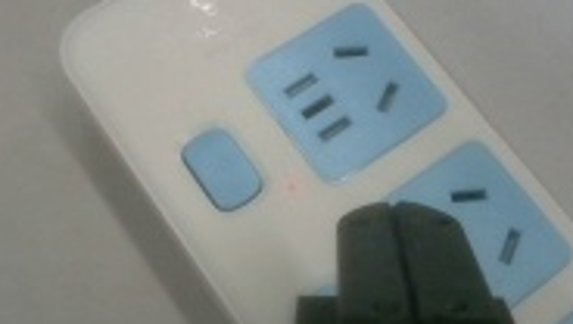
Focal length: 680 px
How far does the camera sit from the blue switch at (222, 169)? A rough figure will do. approx. 143 mm
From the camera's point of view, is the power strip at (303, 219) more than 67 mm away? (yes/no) yes
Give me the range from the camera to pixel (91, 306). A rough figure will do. approx. 160 mm
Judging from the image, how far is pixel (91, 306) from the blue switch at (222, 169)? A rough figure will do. approx. 49 mm
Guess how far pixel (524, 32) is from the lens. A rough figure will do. approx. 190 mm
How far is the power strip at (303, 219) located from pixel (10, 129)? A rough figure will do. approx. 83 mm
